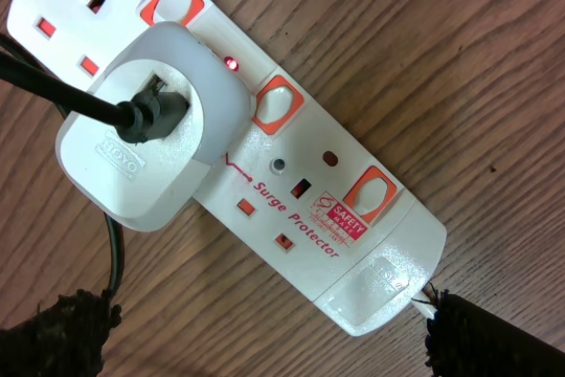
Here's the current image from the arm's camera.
left or right of the jaws: the white adapter @ [153, 176]
(a) right
(b) left
b
distance from fingertips to the strip @ [339, 219]?
(a) 12.3 cm
(b) 2.7 cm
(c) 5.7 cm
c
In the wrist image, what vertical offset does the white adapter @ [153, 176] have from the end effector's pointing axis?
(a) up 2.8 cm
(b) down 2.8 cm
a
How far must you still advance to be level with the white adapter @ [153, 176]?
(a) 2.9 cm
(b) 5.3 cm
(c) 1.6 cm
(d) 0.9 cm
a
